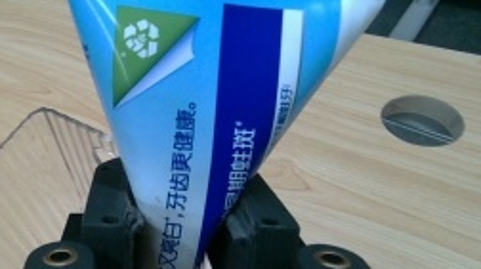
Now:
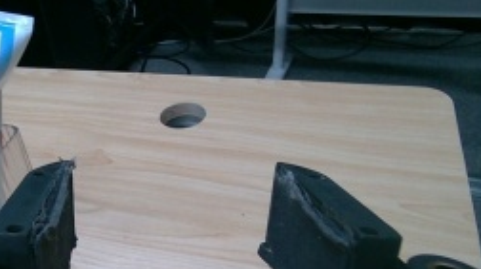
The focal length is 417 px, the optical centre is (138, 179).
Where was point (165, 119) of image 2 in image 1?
[383, 117]
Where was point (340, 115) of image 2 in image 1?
out of view
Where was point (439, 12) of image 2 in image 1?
out of view
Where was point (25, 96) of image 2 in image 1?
hidden
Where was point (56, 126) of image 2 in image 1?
hidden
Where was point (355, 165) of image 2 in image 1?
out of view
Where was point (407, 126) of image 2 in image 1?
out of view
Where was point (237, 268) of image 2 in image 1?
out of view
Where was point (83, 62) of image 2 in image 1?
out of view
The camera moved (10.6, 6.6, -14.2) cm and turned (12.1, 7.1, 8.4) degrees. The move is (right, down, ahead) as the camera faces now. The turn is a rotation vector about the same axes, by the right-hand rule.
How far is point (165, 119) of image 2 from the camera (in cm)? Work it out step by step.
Same point in image 1: (383, 117)
Lens distortion: small
Without the rotation = (383, 117) rotated by (-12.1, -7.1, -8.4) degrees = (310, 178)
Shift in x = 310 - 165 = 145 px
Pixels from centre = 310 - 138 = 172 px
Depth = (focal length · move right - pixels from centre · move ahead) / shift = (417 · 10.6 - 172 · (-14.2)) / 145 = (4420.2 - (-2442.4)) / 145 = 6862.6 / 145 = 47.3 cm
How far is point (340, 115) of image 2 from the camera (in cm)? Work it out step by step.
Same point in image 1: out of view, so can't triangulate
Estimated depth ≈ 40.5 cm
